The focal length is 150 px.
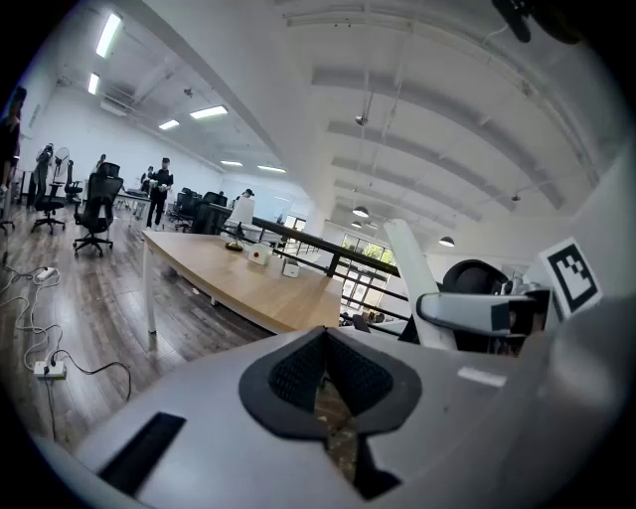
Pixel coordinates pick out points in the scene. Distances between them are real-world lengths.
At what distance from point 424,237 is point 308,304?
22.517 ft

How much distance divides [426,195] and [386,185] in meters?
1.336

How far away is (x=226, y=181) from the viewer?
537.7 cm

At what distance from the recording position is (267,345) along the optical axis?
0.078 m

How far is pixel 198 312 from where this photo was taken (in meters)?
1.213

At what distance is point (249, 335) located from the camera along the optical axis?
1.274 m

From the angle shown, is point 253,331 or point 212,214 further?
point 212,214

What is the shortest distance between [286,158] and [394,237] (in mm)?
2892

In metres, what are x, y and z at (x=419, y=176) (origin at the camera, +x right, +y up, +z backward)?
(2.821, 2.179, -3.495)

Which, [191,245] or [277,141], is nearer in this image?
[191,245]

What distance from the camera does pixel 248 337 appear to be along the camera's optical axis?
4.064 ft

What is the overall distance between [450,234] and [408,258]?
7.121m

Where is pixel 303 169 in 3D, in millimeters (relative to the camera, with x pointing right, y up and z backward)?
(-369, 1939, -3176)

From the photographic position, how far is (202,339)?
37.38 inches

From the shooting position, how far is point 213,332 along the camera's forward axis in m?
1.082

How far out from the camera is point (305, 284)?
2.806 feet

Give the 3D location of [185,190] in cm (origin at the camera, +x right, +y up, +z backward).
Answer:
(-439.0, 207.4, -371.8)

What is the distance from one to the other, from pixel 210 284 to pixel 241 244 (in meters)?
0.658

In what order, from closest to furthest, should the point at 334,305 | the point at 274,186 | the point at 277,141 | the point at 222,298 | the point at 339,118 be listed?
the point at 222,298 → the point at 334,305 → the point at 277,141 → the point at 339,118 → the point at 274,186

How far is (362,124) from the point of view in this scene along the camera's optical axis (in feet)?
5.873

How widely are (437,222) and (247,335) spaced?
642.2cm

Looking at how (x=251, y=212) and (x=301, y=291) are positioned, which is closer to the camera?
(x=301, y=291)

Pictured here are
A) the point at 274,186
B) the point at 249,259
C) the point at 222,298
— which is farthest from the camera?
the point at 274,186
